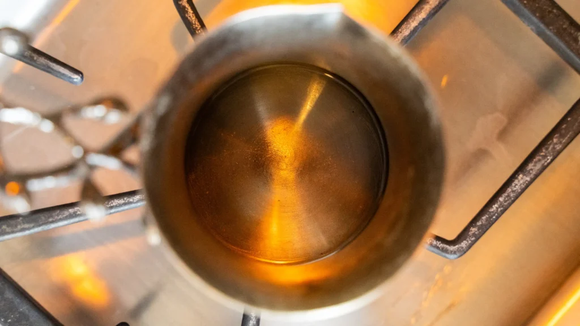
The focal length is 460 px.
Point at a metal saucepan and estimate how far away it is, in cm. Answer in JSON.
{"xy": [293, 158], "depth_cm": 15.4}
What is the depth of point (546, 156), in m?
0.134
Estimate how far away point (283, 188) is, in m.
0.153
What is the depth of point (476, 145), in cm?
15.0
